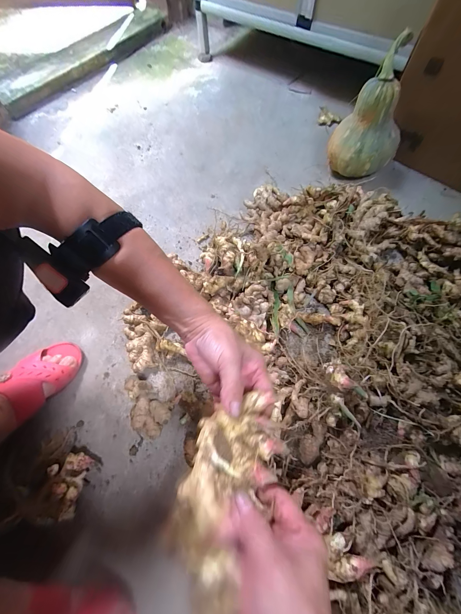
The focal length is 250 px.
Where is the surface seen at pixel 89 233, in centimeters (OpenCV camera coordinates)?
(-12.9, -6.8, 23.0)

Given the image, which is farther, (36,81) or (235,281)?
(36,81)

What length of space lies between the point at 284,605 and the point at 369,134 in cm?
79.5

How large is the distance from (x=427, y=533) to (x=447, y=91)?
0.937 metres

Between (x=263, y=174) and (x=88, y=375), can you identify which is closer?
(x=88, y=375)

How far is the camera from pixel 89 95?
3.126ft

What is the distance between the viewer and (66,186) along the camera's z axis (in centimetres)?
21.9

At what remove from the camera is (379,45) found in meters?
0.813

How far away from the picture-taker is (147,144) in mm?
793

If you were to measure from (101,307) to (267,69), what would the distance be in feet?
3.893

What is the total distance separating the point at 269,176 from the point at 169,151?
1.074 ft

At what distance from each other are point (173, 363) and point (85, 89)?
115.3 centimetres

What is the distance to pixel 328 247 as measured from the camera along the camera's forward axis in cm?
55.3

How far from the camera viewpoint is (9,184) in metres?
0.192

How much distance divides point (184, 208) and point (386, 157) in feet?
1.739

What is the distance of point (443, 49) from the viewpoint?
0.507 m

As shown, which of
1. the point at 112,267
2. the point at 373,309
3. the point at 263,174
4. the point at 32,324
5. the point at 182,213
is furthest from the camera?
the point at 263,174

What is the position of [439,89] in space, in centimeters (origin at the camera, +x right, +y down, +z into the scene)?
(52.1, -54.2, 62.8)

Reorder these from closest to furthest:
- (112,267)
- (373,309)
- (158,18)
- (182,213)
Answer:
(112,267), (373,309), (182,213), (158,18)

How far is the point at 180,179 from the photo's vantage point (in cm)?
70.8

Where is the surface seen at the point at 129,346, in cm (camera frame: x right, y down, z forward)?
(-18.8, 7.3, 47.0)

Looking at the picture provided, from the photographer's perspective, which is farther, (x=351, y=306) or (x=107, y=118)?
(x=107, y=118)

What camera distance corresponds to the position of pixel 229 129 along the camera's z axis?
2.642 feet
